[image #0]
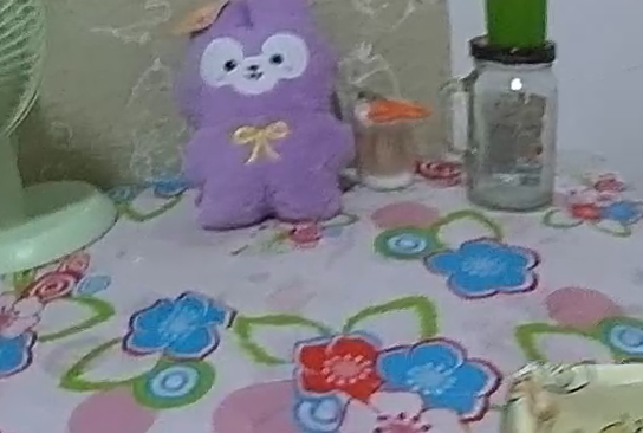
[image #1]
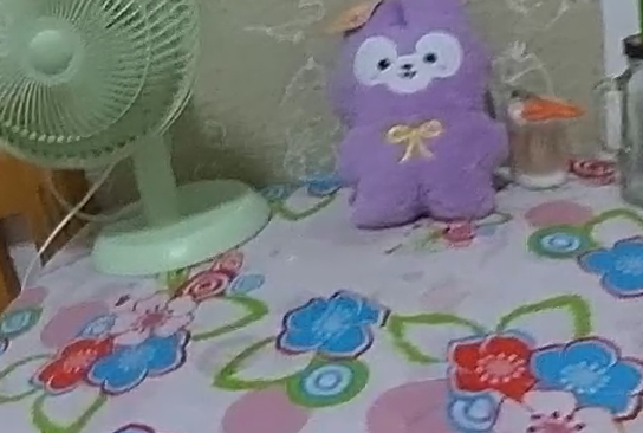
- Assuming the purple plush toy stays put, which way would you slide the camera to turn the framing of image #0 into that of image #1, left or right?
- left
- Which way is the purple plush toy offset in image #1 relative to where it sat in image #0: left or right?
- right
